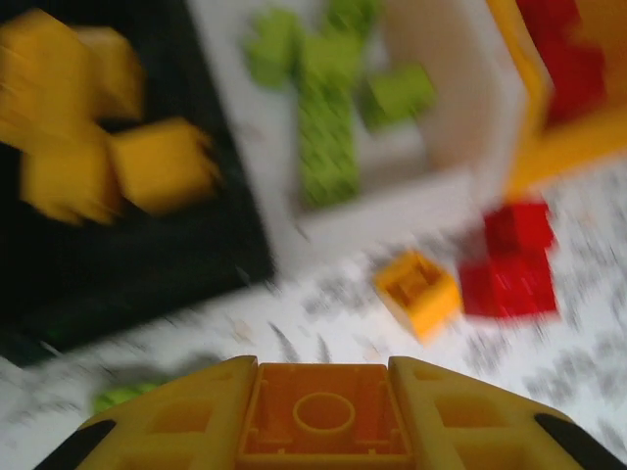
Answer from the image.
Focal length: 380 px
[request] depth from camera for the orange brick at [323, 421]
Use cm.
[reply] approximately 7.8cm
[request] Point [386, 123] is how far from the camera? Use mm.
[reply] approximately 223mm
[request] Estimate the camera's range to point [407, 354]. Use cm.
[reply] approximately 21.5cm
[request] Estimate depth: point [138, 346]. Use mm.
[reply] approximately 201mm
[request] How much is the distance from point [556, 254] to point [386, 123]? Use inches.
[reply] approximately 5.2in
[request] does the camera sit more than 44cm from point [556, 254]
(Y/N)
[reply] N
